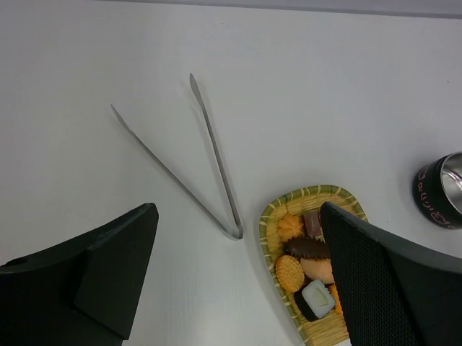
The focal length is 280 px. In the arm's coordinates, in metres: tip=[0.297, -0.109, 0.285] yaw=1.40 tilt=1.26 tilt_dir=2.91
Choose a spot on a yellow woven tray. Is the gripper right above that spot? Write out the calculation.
Yellow woven tray: pixel (328, 331)
Where the gripper would land: (206, 257)
Error right in the image ≈ 0.161 m
Error up in the image ≈ -0.093 m
Image right, in the arm's axes = (cos(yaw), sin(yaw)) = (cos(1.40), sin(1.40)) = (0.170, 0.985)
Image up, in the arm's axes = (-sin(yaw), cos(yaw)) = (-0.985, 0.170)
Move = error right × image right + error up × image up = 0.161 × (0.170, 0.985) + (-0.093) × (-0.985, 0.170) = (0.119, 0.143) m
New position = tip + move = (0.297, -0.109) + (0.119, 0.143) = (0.416, 0.034) m
Length of the move = √(0.119² + 0.143²) = 0.186 m
Lined up (within 0.02 m)? 0.186 ≥ 0.02, so no
